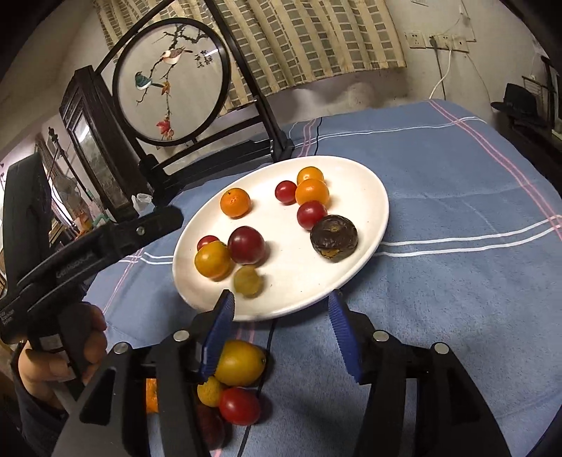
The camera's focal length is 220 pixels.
The dark wrinkled fruit seen at x=334, y=237 appears at a camera distance of 18 cm.
Measured in 3D, the distance from the dark wrinkled fruit seen at x=334, y=237 to the blue striped cloth seen at x=457, y=197 is 16 cm.
As the crow flies, the round embroidered bird screen seen at x=172, y=88 to the white plate seen at x=365, y=197 is 42 cm.
